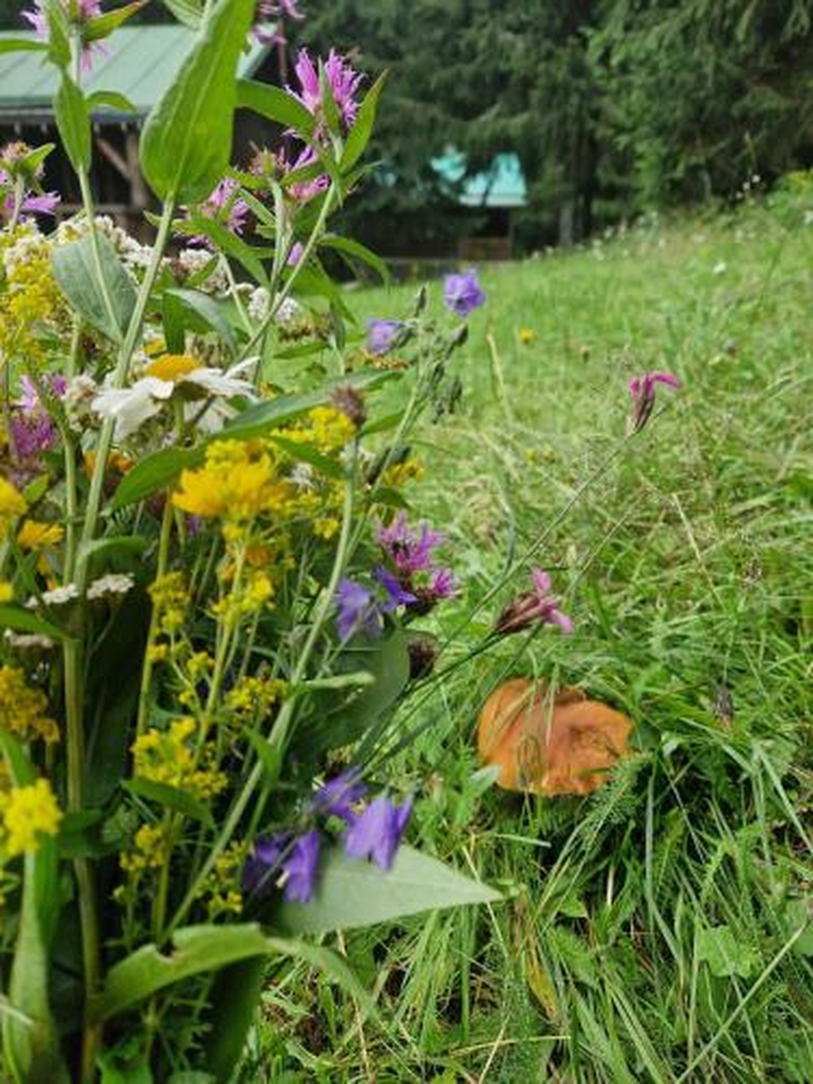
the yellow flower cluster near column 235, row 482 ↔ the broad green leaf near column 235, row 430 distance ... 0.028 m
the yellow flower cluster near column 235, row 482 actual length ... 0.034 m
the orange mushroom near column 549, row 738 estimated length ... 0.092 m
